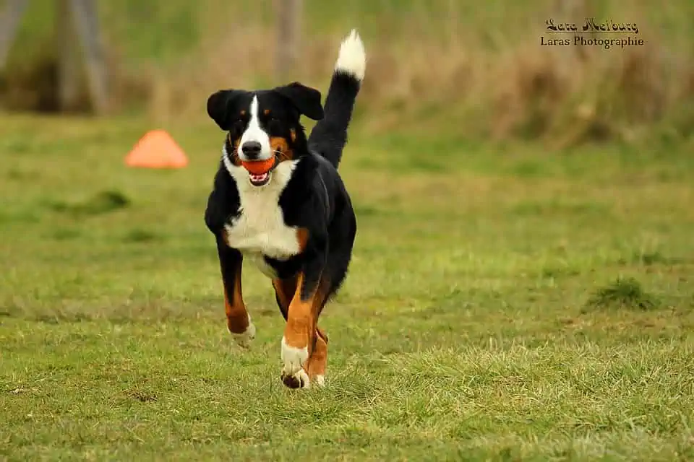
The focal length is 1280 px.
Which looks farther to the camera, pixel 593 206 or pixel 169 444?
pixel 593 206

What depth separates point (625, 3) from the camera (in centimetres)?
1706

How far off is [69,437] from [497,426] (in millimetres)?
1722

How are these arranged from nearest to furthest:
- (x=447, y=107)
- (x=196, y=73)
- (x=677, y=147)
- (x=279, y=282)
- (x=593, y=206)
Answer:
(x=279, y=282) < (x=593, y=206) < (x=677, y=147) < (x=447, y=107) < (x=196, y=73)

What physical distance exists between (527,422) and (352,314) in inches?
125

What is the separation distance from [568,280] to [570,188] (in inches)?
208

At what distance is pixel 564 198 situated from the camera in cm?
1339

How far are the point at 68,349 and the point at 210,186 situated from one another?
26.4 ft

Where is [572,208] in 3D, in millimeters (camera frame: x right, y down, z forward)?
(2264, -221, 12805)

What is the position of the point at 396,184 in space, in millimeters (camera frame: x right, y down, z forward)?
(580, -546, 14961)

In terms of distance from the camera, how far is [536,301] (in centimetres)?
848

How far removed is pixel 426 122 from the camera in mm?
19078

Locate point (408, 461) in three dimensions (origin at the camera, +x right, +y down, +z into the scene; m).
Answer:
(0.22, 0.84, 4.63)

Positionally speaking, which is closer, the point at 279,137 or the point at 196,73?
the point at 279,137

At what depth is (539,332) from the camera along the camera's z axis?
744 centimetres

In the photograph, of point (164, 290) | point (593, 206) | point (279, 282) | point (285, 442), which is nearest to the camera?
point (285, 442)

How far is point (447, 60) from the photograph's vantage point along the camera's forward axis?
63.4ft

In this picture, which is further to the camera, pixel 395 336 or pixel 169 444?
pixel 395 336

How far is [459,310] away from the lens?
823 centimetres

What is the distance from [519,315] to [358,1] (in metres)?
17.4

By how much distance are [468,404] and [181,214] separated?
25.8 feet

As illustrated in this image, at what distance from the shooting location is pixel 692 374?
223 inches

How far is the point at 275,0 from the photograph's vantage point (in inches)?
927
